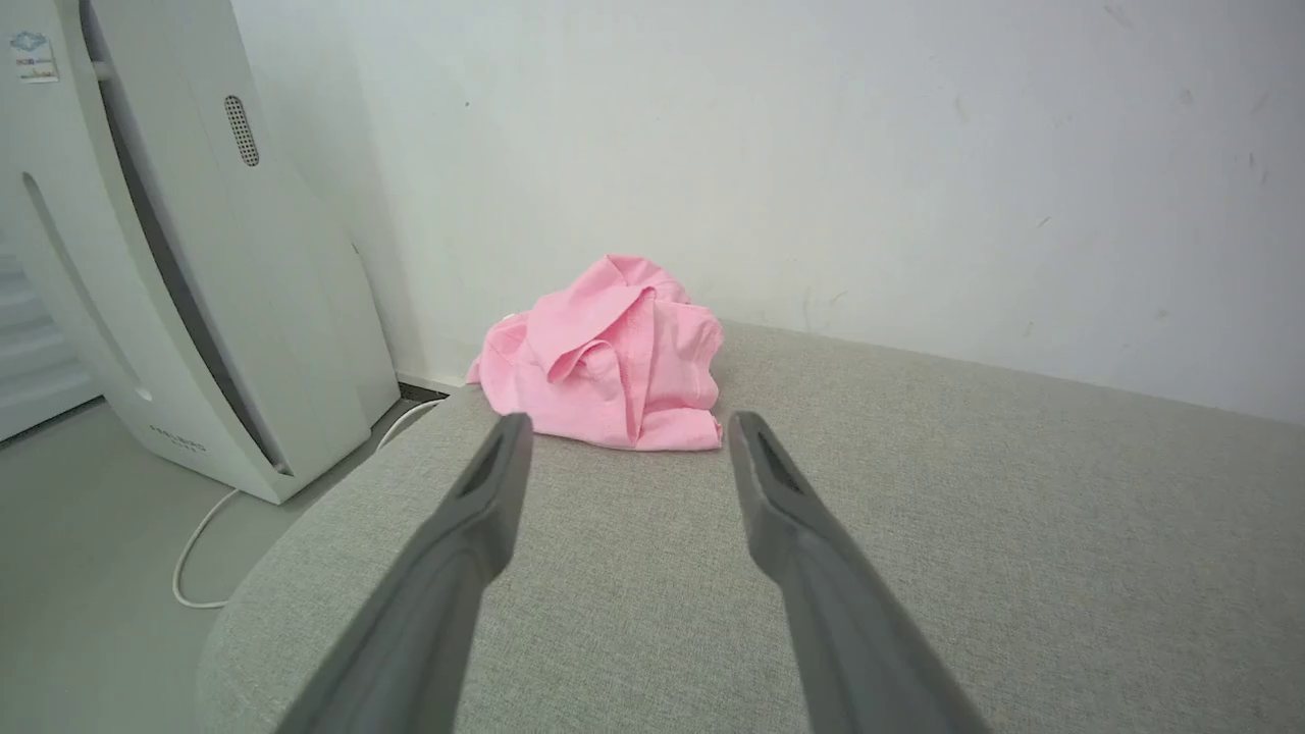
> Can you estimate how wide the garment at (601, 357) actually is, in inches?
8 inches
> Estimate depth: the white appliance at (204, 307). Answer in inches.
25 inches
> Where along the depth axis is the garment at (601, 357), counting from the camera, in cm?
34 centimeters
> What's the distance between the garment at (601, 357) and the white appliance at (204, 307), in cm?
63 centimeters
